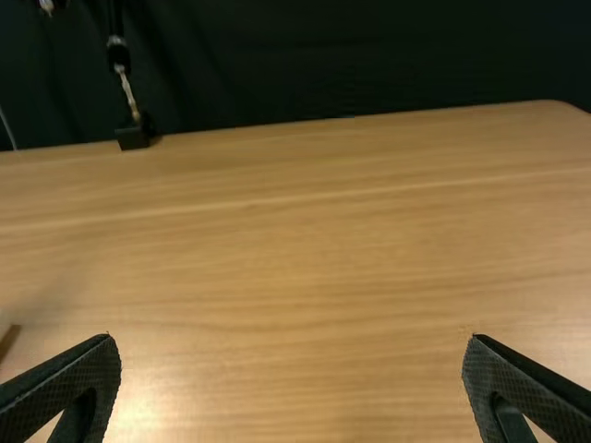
Estimate how far from the lens pixel (54, 253) is.

37.0 cm

Guess how far pixel (199, 427) is from the lens.

21.8 cm

Could you estimate how far pixel (126, 293) is from the camera?

31.6 cm

How much distance separates the camera from pixel (111, 101)?

67.0 cm

Which of these is closer to the viewer: pixel (273, 222) or pixel (391, 171)?

Pixel (273, 222)

the depth at pixel (135, 82)?

66.5 cm

